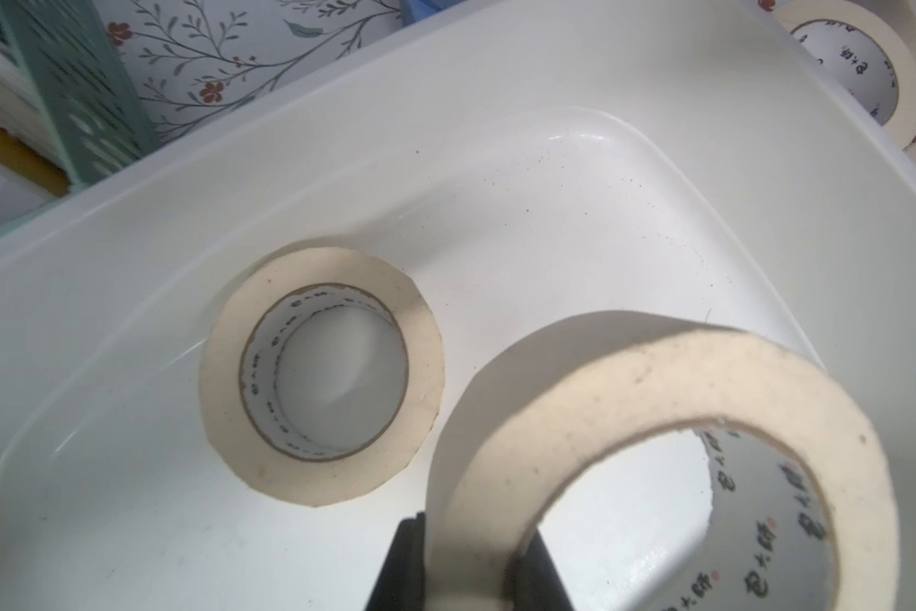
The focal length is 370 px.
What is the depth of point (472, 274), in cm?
22.9
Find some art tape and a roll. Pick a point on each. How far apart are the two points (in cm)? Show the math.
Art tape: at (788, 583), depth ≈ 9.8 cm
Roll: at (291, 464), depth ≈ 17.1 cm
Gap in the image plane ≈ 16.7 cm
Depth gap = 17.1 − 9.8 = 7.3 cm
Distance = √(gap in the image plane² + depth gap²) = √(16.7² + 7.3²) = 18.2 cm
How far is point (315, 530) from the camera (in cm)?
19.9
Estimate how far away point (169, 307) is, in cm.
18.4
